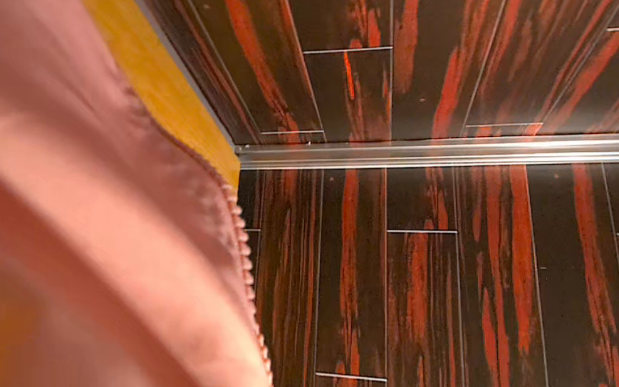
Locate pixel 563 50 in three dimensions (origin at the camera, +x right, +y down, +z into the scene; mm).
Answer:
(291, -155, 608)

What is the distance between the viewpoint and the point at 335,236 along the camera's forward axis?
0.842 meters

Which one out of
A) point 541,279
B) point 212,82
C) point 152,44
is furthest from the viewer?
point 541,279

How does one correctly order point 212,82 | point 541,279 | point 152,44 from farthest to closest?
point 541,279, point 212,82, point 152,44

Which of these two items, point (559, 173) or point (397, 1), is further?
point (559, 173)

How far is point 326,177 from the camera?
88.0 centimetres

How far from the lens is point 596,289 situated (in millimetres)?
766

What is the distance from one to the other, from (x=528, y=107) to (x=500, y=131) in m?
0.072

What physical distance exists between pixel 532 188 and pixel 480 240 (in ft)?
0.384

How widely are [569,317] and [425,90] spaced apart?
14.96 inches

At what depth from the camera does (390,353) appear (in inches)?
30.22

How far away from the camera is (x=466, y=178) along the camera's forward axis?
0.848 meters

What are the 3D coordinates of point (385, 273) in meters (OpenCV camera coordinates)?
(0.121, 0.125, 0.810)

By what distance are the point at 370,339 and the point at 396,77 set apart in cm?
38.0

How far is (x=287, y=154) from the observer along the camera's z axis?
0.879 m

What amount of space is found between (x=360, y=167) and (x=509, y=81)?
0.283m

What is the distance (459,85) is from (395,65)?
101 millimetres

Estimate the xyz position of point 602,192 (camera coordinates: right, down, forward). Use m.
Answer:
(0.449, 0.000, 0.814)

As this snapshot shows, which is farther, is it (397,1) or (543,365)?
(543,365)

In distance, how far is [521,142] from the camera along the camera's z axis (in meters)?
0.820

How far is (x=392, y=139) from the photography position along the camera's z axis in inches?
33.26

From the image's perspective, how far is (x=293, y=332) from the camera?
79.6cm

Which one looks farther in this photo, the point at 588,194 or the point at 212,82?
the point at 588,194
